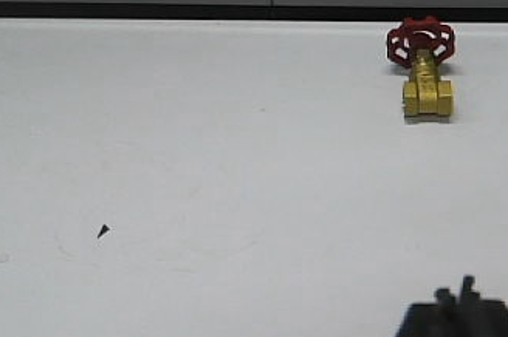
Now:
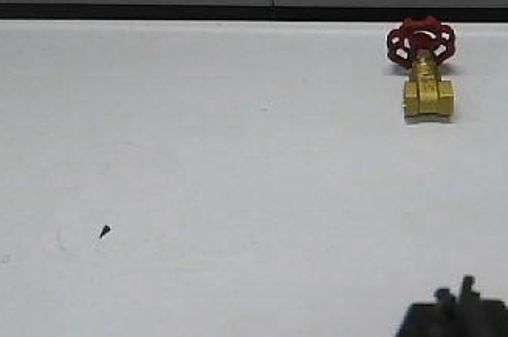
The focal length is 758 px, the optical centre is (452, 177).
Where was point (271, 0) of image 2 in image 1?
[271, 0]
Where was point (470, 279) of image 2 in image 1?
[469, 279]
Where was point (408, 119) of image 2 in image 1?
[407, 119]
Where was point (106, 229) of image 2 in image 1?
[104, 229]
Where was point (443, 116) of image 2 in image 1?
[443, 116]
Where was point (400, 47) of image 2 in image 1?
[399, 46]
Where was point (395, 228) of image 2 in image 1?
[394, 228]
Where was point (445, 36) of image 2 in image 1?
[444, 36]
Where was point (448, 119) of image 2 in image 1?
[447, 119]
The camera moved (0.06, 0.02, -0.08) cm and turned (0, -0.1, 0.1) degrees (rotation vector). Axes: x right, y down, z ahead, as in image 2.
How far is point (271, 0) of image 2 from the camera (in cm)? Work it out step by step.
In image 1: (271, 0)
Lens distortion: small
Corrected for the turn = (271, 0) rotated by (0, 0.1, -0.1) degrees = (272, 0)
Disparity in x = 272 - 271 = 1 px, too small to triangulate
Depth ≈ 61.2 cm
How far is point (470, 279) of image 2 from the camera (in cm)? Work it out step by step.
In image 1: (469, 279)
Lens distortion: small
Corrected for the turn = (469, 279) rotated by (0, 0.1, -0.1) degrees = (471, 279)
Disparity in x = 471 - 470 = 1 px, too small to triangulate
Depth ≈ 42.9 cm
